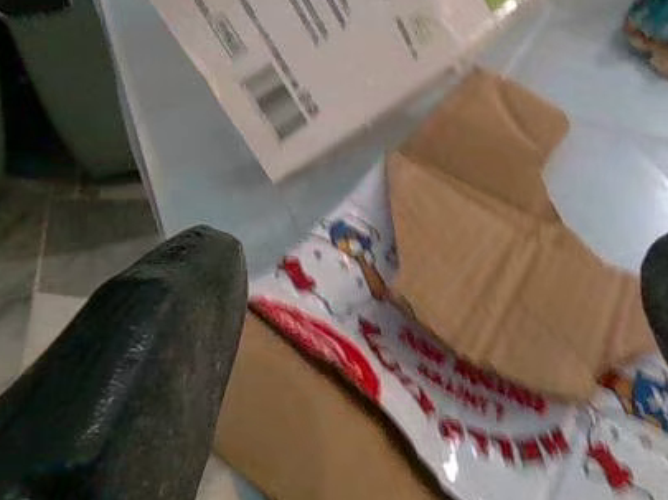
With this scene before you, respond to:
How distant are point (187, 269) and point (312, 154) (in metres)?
0.131

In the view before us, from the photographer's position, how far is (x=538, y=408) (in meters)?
0.162

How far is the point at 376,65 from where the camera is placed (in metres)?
0.207

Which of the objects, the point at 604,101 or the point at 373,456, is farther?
the point at 604,101

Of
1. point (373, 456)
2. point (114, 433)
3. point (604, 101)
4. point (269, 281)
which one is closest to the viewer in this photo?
point (114, 433)

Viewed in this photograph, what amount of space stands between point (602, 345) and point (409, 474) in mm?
61

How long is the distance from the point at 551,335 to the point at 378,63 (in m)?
0.098

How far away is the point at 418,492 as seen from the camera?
14.6cm

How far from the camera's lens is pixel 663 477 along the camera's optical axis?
152 millimetres

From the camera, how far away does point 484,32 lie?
0.231 m

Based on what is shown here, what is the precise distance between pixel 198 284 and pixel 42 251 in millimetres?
1152

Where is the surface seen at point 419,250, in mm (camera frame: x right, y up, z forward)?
(24, 0, 187)

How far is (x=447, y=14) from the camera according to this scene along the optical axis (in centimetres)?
21.7

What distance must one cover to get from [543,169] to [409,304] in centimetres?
7.6

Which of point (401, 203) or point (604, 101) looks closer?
point (401, 203)

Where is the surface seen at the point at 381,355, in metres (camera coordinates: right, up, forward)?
(0.012, -0.027, 0.171)

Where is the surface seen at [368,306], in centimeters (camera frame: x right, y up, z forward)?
(0.9, -1.5, 18.1)

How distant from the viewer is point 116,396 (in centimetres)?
6.3

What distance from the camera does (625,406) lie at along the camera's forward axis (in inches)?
6.42

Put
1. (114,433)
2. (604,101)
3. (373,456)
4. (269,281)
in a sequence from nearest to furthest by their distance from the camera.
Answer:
(114,433)
(373,456)
(269,281)
(604,101)

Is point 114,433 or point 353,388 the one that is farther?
point 353,388

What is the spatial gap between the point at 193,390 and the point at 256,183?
0.453ft

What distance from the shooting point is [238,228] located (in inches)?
7.81
